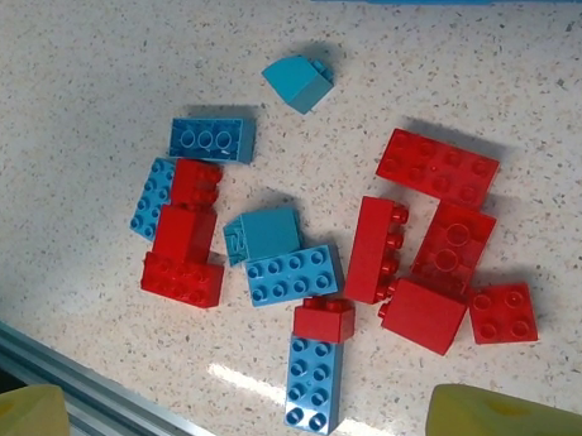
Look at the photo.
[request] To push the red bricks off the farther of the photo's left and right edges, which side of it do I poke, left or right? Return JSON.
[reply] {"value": "right"}
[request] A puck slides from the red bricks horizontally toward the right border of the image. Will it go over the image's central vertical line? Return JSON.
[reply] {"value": "no"}
